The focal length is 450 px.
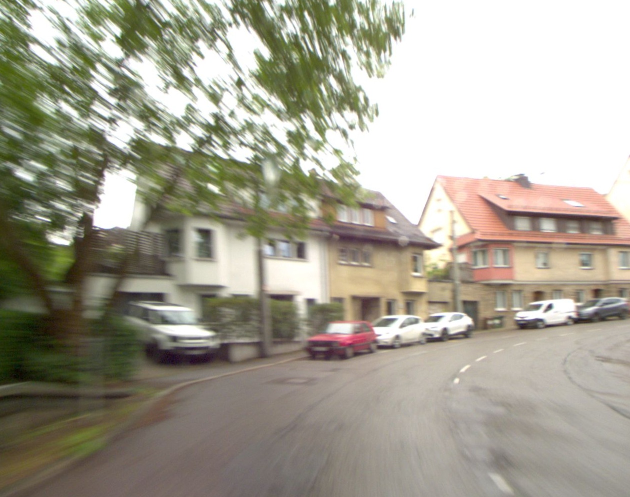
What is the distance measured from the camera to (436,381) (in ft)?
36.2

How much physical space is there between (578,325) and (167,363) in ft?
92.1

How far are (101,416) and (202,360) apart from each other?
7.78 metres

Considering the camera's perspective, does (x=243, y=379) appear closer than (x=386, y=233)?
Yes

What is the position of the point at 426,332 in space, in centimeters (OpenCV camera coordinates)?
(561, 433, 2298)

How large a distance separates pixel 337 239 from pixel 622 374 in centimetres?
1558

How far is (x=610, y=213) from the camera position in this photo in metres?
39.9

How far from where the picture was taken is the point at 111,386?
31.3 feet

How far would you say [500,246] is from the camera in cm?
3423

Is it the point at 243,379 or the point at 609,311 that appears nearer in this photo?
the point at 243,379

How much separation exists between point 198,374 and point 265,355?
3690mm

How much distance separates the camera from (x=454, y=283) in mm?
31977

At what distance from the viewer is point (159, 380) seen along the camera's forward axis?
1223 cm

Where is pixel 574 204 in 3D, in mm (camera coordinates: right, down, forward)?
(21797, -3439, 40633)

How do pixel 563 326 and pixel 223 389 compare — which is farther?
pixel 563 326

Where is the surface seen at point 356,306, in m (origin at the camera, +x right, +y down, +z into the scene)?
(2.30, 3.34, 25.67)

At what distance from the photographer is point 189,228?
20.2 meters

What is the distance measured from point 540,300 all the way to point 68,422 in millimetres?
36197

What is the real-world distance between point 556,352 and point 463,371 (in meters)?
5.91

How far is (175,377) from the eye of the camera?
12.9 metres

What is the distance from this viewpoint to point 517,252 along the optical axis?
116 ft

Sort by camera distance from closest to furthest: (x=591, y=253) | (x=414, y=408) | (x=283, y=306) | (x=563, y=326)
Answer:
(x=414, y=408) < (x=283, y=306) < (x=563, y=326) < (x=591, y=253)

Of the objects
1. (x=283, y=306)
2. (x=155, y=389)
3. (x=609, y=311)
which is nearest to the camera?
(x=155, y=389)
